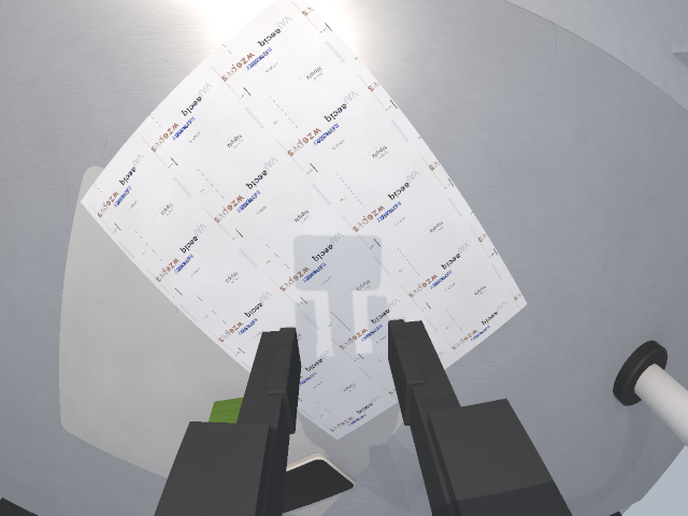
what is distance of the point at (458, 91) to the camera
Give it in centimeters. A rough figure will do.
Close to 21 centimeters.
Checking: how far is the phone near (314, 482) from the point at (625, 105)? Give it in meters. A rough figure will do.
0.46 meters
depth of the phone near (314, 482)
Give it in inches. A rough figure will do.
Looks like 12 inches.
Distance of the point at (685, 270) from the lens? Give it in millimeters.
About 291 millimeters from the camera.
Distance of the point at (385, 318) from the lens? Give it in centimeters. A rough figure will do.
Roughly 26 centimeters.
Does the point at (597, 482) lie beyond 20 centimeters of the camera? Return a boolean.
true
